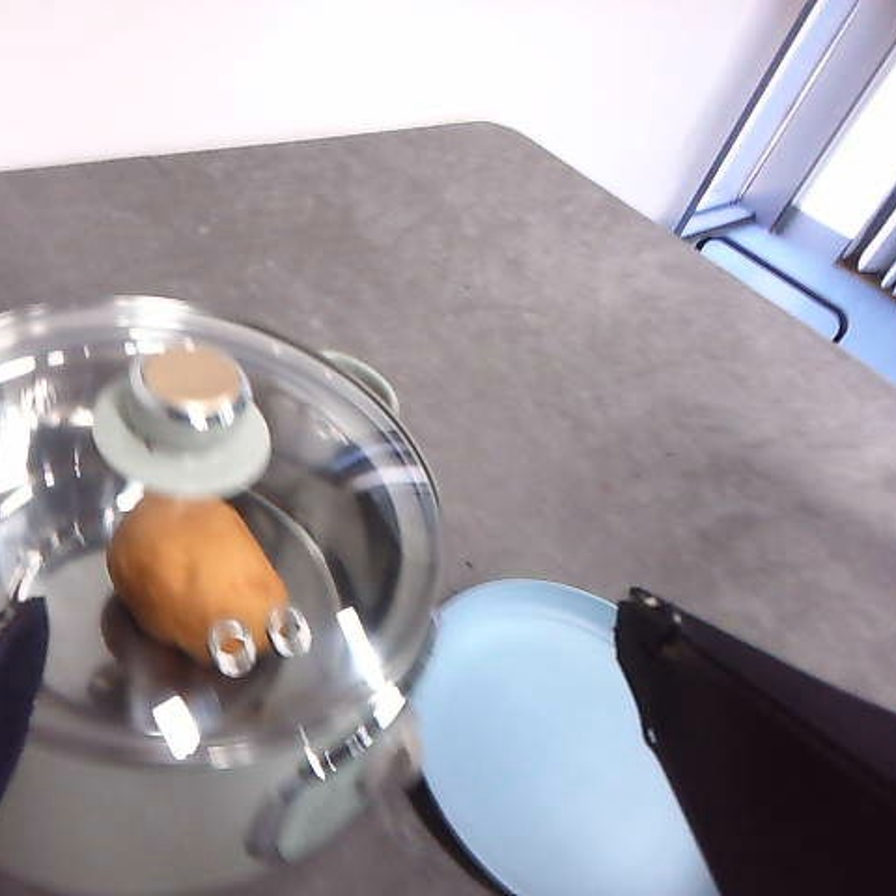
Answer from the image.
Along the tool's pointing axis, how far past the tip is the orange-brown potato @ (187, 570) (inches)? Round it. Tell me briefly. -> 9 in in the pointing direction.
Looking down from my wrist, is the orange-brown potato @ (187, 570) off to my left? -> yep
